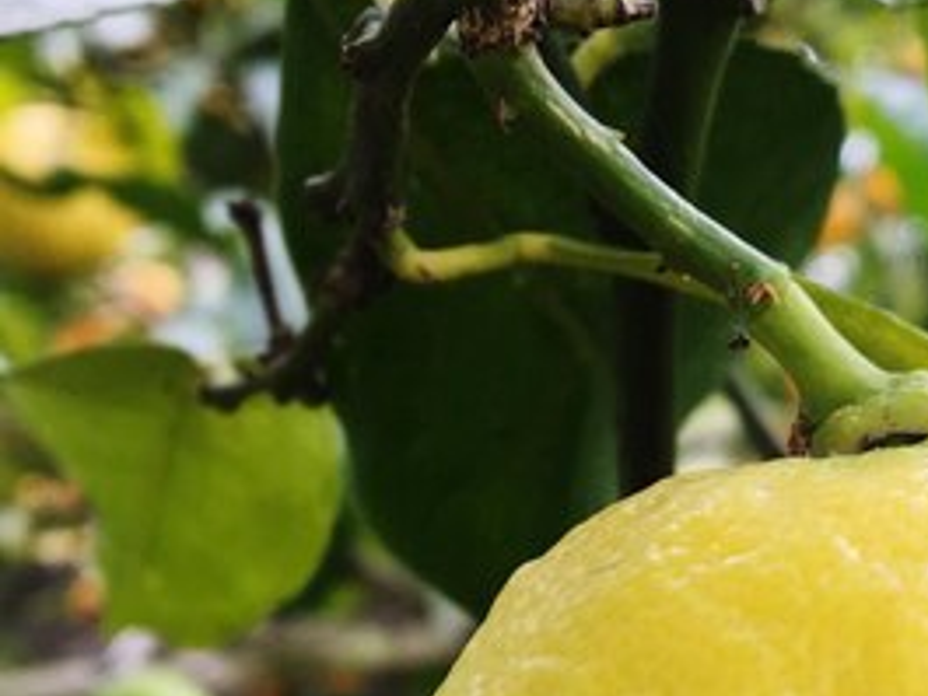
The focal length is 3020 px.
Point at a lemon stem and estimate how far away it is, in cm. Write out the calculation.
Pixel: (712, 257)
Edge pixels: (488, 54), (915, 435)
Size in the image = √((915 - 488)² + (435 - 54)²) = 572 px
True size ≈ 4.5 cm
Depth = focal length · true size / size in the image = 3020 · 4.5 / 572 = 23.8 cm
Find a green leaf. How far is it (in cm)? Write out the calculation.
Pixel: (513, 341)
Edge pixels: (449, 592), (611, 68)
Size in the image = √((611 - 449)² + (592 - 68)²) = 548 px
True size ≈ 5.1 cm
Depth = focal length · true size / size in the image = 3020 · 5.1 / 548 = 28.1 cm
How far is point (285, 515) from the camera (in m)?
0.324
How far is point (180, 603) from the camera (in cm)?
33.2
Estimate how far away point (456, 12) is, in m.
0.232
